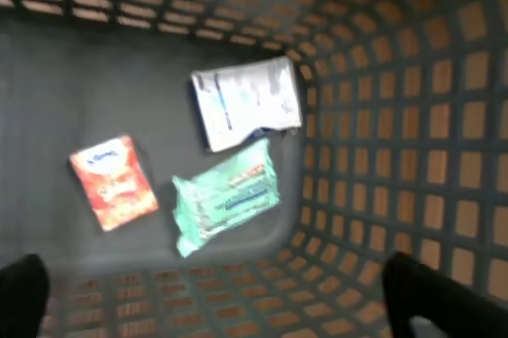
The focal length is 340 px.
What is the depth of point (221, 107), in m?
0.332
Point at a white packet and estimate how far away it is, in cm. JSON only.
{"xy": [247, 103], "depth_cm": 34.0}
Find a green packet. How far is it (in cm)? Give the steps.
Location: (226, 196)
Edges: (173, 219), (276, 175)
Apparent span = sqrt((276 - 173)^2 + (219 - 175)^2) = 112 px
True span: about 11.5 cm
Distance = focal length * true span / apparent span = 340 * 11.5 / 112 = 34.9 cm
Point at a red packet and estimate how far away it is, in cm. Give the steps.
Location: (112, 183)
Edges: (98, 145), (130, 220)
Apparent span = sqrt((130 - 98)^2 + (220 - 145)^2) = 82 px
True span: about 7.2 cm
Distance = focal length * true span / apparent span = 340 * 7.2 / 82 = 29.9 cm
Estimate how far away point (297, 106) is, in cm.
36.1
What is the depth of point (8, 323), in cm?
8.1
